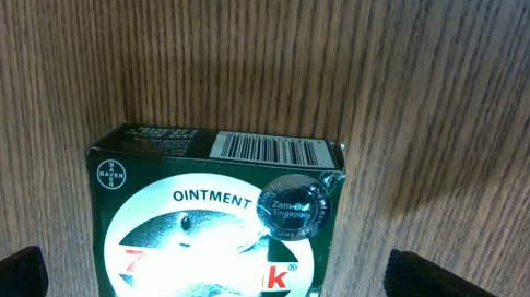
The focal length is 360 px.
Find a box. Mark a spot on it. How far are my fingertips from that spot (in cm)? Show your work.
Where the fingertips would meet: pixel (224, 265), depth ≈ 9.5 cm
Box: pixel (214, 201), depth ≈ 8.8 cm
Forward = object depth − fingertip depth = 8.8 − 9.5 = -0.7 cm
Right of the fingertips ≈ -0.2 cm
Down from the fingertips ≈ -1.8 cm
Straight-line distance = √(forward² + right² + down²) = √((-0.7)² + (-0.2)² + (-1.8)²) = 1.9 cm
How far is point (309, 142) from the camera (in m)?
0.10
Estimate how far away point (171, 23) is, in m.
0.10
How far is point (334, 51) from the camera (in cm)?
9.7
